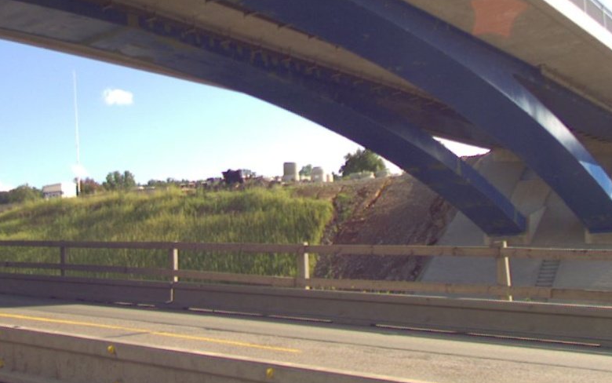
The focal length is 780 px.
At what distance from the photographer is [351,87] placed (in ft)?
94.4

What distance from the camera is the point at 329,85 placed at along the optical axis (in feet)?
90.2

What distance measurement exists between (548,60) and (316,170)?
39397 millimetres

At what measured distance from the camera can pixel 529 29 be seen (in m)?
24.6

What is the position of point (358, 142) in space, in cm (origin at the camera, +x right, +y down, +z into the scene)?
(207, -193, 3252)

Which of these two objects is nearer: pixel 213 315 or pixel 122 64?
pixel 213 315

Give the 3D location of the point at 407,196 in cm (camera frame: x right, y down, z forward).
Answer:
(651, 36, 5313)

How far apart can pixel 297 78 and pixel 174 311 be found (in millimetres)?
12758

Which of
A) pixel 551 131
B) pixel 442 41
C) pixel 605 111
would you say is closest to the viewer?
pixel 442 41

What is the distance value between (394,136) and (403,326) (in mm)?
20016

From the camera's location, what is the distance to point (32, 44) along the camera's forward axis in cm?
2191

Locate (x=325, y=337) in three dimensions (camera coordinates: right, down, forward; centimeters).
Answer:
(24, 195, 1091)

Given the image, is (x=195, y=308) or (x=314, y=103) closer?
(x=195, y=308)

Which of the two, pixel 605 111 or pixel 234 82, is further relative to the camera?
pixel 605 111

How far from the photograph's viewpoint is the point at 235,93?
99.9 ft

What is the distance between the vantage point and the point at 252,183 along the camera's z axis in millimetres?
66386

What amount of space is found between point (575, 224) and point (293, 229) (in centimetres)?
1773

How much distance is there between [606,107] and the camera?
36577 mm

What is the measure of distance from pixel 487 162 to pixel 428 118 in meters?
19.2

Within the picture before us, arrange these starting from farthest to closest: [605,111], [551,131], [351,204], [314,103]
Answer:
[351,204] > [605,111] > [551,131] > [314,103]

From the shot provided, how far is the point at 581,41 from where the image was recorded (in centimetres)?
2680

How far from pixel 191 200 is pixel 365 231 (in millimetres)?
19358

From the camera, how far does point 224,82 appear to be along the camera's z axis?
25084 mm
